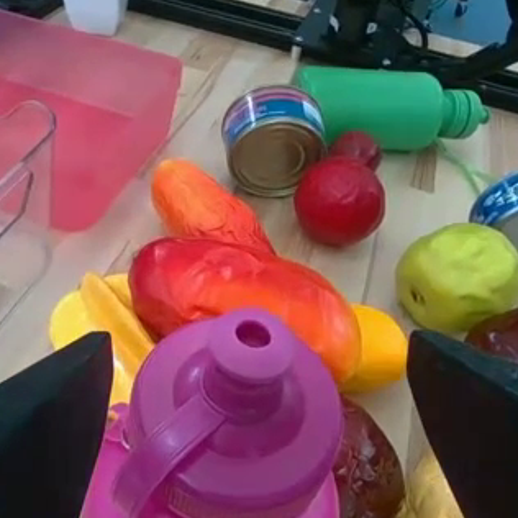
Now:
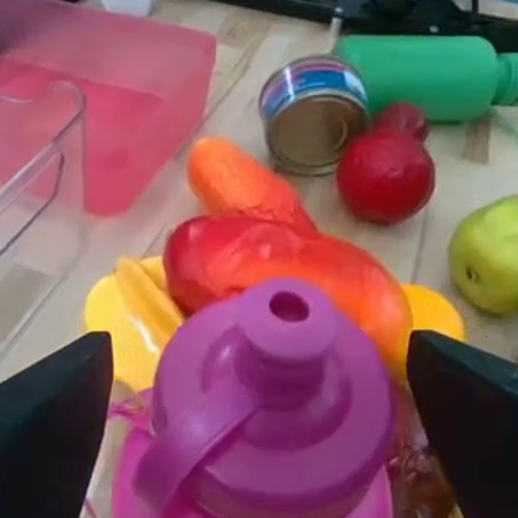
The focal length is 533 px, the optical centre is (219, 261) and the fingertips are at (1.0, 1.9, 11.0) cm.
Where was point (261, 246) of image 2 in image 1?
[223, 268]
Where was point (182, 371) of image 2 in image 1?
[157, 388]
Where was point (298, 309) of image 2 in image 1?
[260, 336]
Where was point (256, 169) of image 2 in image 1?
[218, 192]
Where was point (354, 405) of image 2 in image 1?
[308, 419]
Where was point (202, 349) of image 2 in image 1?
[174, 369]
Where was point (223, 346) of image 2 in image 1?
[193, 366]
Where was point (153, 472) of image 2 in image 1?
[130, 480]
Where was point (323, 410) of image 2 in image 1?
[281, 424]
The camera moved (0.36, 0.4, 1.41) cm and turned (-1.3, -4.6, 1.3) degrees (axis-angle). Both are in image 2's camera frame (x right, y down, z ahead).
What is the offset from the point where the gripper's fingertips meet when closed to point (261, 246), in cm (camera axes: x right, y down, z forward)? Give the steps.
Same point in image 1: (223, 268)
Lens distortion: small
Corrected for the turn = (223, 268) rotated by (1.3, 4.6, -1.3) degrees = (266, 255)
Disparity in y = 255 − 246 = 9 px, too small to triangulate
Depth ≈ 23.2 cm
Right of the camera = (x − centre x) × depth ÷ focal length = (261 − 219) × 23.2 ÷ 533 = 1.8 cm
Down from the camera = (y − centre y) × depth ÷ focal length = (246 − 261) × 23.2 ÷ 533 = -0.7 cm
Offset = (right, down, depth) − fingertips = (1.8, -0.7, 23.2) − (1.0, 1.9, 11.0) = (0.8, -2.6, 12.2) cm
If I closed now, would that point be between the fingertips? no
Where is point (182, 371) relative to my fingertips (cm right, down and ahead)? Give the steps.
Same point in image 1: (157, 388)
Lens distortion: small
Corrected for the turn = (157, 388) rotated by (1.3, 4.6, -1.3) degrees = (203, 375)
Disparity in x = 203 − 182 = 21 px
Pixels from centre = 203 − 219 = -16 px
Depth = (focal length × move right − pixels from centre × move ahead) ÷ disparity = (533 × 0.36 − (-16) × 1.41) ÷ 21 = (191.88 − (-22.56)) ÷ 21 = 214.44 ÷ 21 = 10.2 cm
Right of the camera = (x − centre x) × depth ÷ focal length = (182 − 219) × 10.2 ÷ 533 = -0.7 cm
Down from the camera = (y − centre y) × depth ÷ focal length = (371 − 261) × 10.2 ÷ 533 = 2.1 cm
Offset = (right, down, depth) − fingertips = (-0.7, 2.1, 10.2) − (1.0, 1.9, 11.0) = (-1.7, 0.2, -0.8) cm
If I closed now, would that point be between the fingertips? yes
